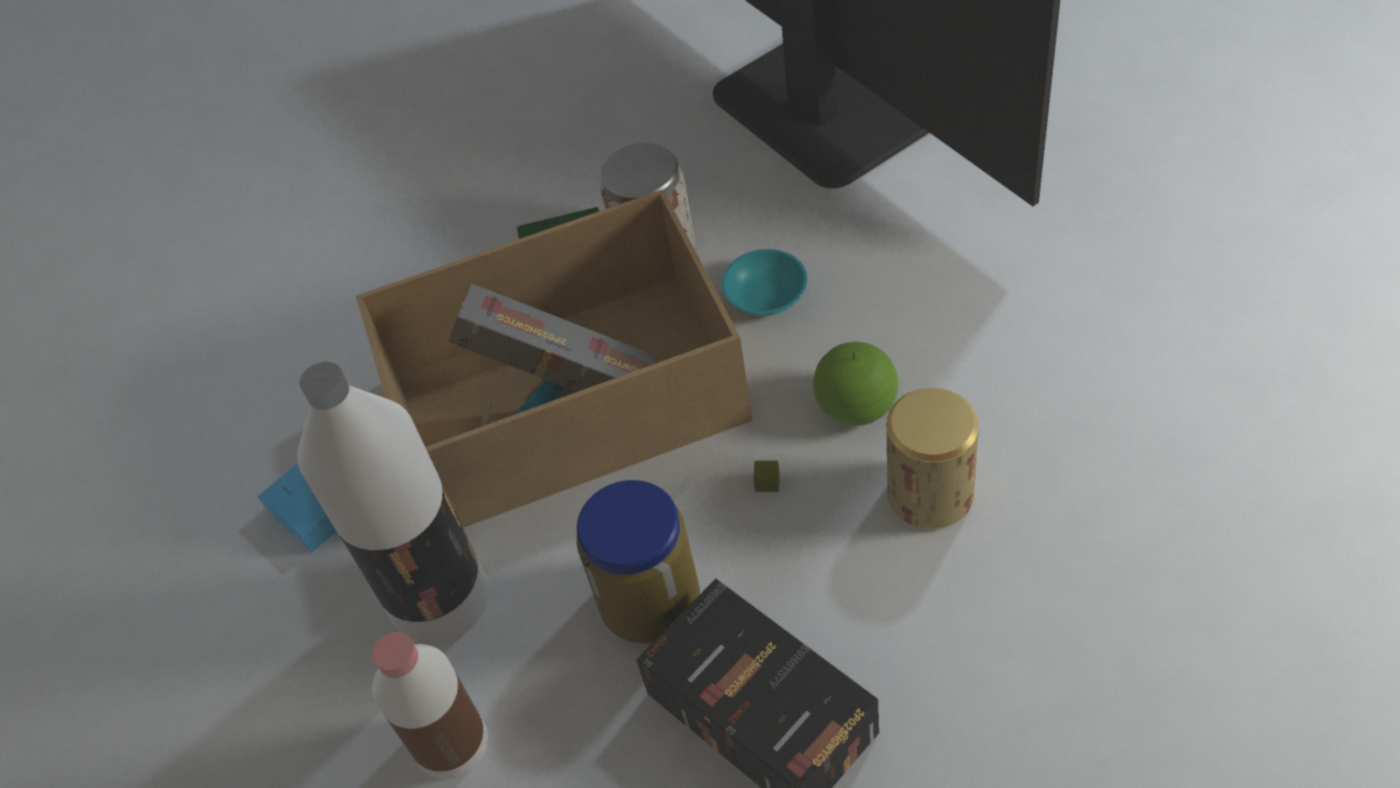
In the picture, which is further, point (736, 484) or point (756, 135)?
point (756, 135)

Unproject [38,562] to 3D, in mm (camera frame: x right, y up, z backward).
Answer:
(-607, -155, -1284)

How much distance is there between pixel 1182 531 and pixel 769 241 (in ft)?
1.632

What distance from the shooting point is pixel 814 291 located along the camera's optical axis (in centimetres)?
137.4

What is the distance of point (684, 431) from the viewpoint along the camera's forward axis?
4.143 ft

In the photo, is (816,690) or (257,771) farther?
(257,771)

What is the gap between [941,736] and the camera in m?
1.083

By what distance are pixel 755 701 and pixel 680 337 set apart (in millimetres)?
421

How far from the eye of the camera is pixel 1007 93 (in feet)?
4.070

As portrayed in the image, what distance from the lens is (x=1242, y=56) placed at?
1.505 metres

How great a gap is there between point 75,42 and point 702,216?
0.890 meters

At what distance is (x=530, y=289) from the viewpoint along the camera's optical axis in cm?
134.1

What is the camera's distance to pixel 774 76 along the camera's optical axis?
1.559m

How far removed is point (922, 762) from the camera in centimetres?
107.2

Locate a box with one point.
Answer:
[758,693]

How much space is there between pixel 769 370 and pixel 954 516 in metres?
0.239

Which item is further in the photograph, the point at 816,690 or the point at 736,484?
the point at 736,484

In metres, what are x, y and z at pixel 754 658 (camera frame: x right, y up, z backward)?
(0.042, -0.203, -1.072)
